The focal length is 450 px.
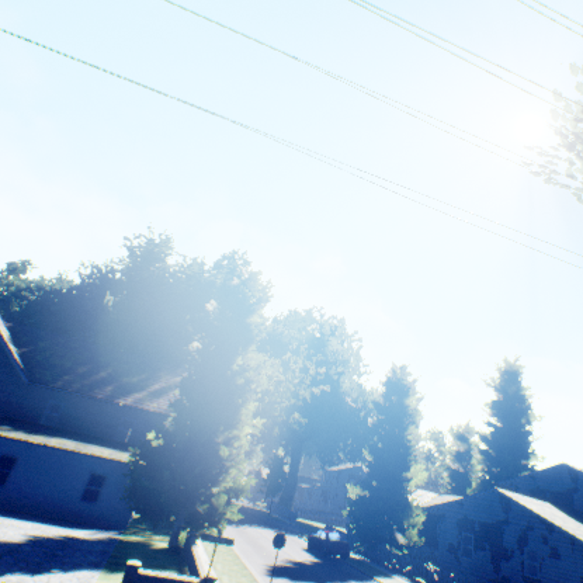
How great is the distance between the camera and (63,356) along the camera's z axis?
3930 centimetres

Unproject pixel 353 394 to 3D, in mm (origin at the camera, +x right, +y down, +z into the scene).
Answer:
(9995, 15346, 70872)

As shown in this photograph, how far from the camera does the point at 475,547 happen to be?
32960 mm

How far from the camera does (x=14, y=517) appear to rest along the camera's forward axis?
88.1 feet

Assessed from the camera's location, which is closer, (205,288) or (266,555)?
(266,555)

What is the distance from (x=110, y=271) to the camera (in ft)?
194

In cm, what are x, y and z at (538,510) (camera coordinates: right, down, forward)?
(1687, 1466, 3043)

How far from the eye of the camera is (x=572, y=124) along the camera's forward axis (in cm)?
922

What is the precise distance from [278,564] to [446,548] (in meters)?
14.1

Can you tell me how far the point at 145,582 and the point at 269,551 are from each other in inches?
741

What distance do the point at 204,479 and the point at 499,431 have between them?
46.1 m

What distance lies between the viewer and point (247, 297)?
98.6ft

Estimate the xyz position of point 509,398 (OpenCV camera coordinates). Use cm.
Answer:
(2973, 1424, 5966)

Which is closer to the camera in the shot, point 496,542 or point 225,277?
point 496,542

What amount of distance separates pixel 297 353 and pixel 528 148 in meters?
62.9

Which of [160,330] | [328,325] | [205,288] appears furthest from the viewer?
[328,325]

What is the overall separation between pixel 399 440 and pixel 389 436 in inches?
43.9

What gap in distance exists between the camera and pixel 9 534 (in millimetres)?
22575

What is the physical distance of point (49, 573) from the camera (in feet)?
57.9

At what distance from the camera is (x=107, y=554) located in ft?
73.7

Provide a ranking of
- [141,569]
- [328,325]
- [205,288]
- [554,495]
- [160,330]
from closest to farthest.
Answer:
[141,569], [554,495], [160,330], [205,288], [328,325]

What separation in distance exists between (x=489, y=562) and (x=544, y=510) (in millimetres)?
5170
